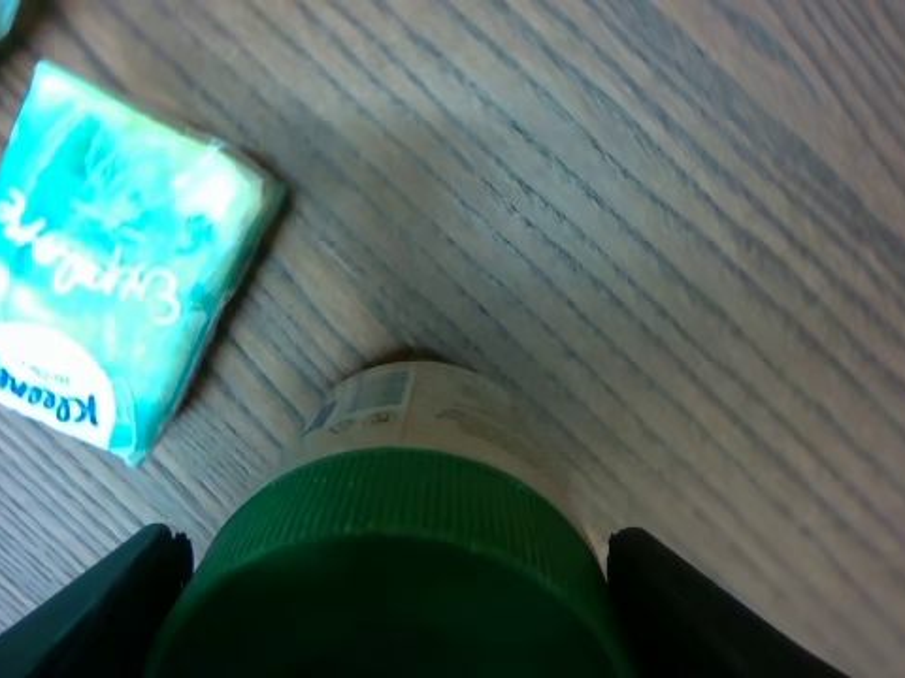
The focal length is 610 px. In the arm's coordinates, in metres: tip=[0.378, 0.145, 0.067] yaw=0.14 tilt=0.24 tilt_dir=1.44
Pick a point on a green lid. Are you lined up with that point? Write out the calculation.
Green lid: pixel (398, 565)
Going straight down, the gripper lands at: (409, 560)
Error right in the picture ≈ -0.003 m
Error up in the picture ≈ 0.015 m
Picture right, in the arm's axes = (cos(yaw), sin(yaw)) = (cos(0.14), sin(0.14)) = (0.990, 0.140)
Picture up, in the arm's axes = (-sin(yaw), cos(yaw)) = (-0.140, 0.990)
Move = error right · picture right + error up · picture up = -0.003 · (0.990, 0.140) + 0.015 · (-0.140, 0.990) = (-0.005, 0.014) m
New position = tip + move = (0.378, 0.145) + (-0.005, 0.014) = (0.373, 0.159) m
Distance to move = √((-0.005)² + 0.014²) = 0.015 m
Lined up (within 0.02 m)? 0.015 < 0.02, so yes
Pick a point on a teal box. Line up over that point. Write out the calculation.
Teal box: pixel (129, 208)
Going straight down, the gripper lands at: (409, 560)
Error right in the picture ≈ -0.056 m
Error up in the picture ≈ 0.054 m
Picture right, in the arm's axes = (cos(yaw), sin(yaw)) = (cos(0.14), sin(0.14)) = (0.990, 0.140)
Picture up, in the arm's axes = (-sin(yaw), cos(yaw)) = (-0.140, 0.990)
Move = error right · picture right + error up · picture up = -0.056 · (0.990, 0.140) + 0.054 · (-0.140, 0.990) = (-0.063, 0.046) m
New position = tip + move = (0.378, 0.145) + (-0.063, 0.046) = (0.315, 0.191) m
Distance to move = √((-0.063)² + 0.046²) = 0.078 m
Lined up before the move (within 0.02 m)? 0.078 ≥ 0.02, so no
